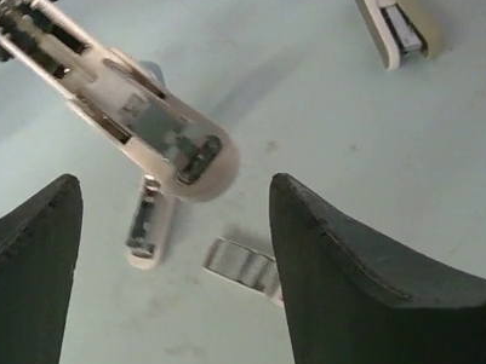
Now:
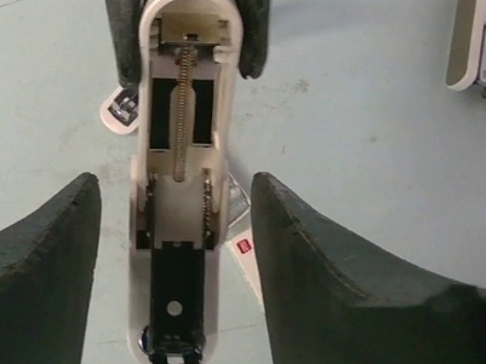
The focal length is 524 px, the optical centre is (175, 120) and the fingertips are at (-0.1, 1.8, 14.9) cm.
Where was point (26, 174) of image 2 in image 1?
[99, 339]
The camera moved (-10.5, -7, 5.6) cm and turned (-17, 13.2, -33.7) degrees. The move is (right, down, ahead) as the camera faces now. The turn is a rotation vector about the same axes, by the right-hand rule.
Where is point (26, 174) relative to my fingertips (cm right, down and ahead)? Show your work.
Match in image 1: (99, 339)
Lens distortion: small
With the camera's turn undone = (99, 339) rotated by (17, -13.2, 33.7) degrees = (-86, 76)
Shift in x = -86 - 26 = -112 px
Pixels from centre = -86 - 175 = -261 px
Depth = (focal length * move right - pixels from centre * move ahead) / shift = (524 * (-10.5) - (-261) * 5.6) / (-112) = (-5502 - (-1461.6)) / (-112) = -4040.4 / (-112) = 36.1 cm
Right of the camera = (x - centre x) * depth / focal length = (26 - 175) * 36.1 / 524 = -10.3 cm
Down from the camera = (y - centre y) * depth / focal length = (174 - 120) * 36.1 / 524 = 3.7 cm
From the fingertips = (right, down, depth) - fingertips = (-10.3, 3.7, 36.1) - (-0.1, 1.8, 14.9) = (-10.2, 1.9, 21.2) cm
Would the fingertips close on that exact spot? no
